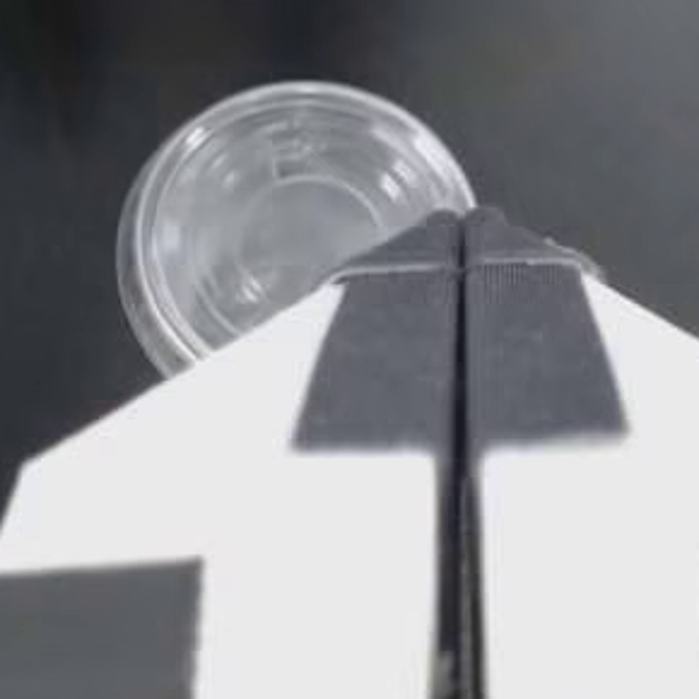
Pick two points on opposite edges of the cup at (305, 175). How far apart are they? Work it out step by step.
Actual size ≈ 4.7 cm
Opposite edges: (118, 281), (413, 116)
Size in pixels = √((413 − 118)² + (281 − 116)²) = 338 px
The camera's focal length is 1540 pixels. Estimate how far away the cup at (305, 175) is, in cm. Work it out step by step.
Distance = focal length × actual size ÷ size in pixels = 1540 × 4.7 ÷ 338 = 21.4 cm
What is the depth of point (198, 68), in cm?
22.1
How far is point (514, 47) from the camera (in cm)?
23.4
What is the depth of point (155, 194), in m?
0.208
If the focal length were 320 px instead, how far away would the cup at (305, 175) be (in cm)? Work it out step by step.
Distance = focal length × actual size ÷ size in pixels = 320 × 4.7 ÷ 338 = 4.4 cm
